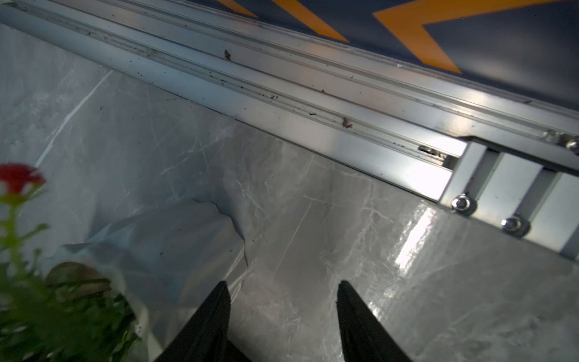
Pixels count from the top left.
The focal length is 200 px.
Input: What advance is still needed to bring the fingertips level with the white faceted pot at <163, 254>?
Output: about 0.6 in
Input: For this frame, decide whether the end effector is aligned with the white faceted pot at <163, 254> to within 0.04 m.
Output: no
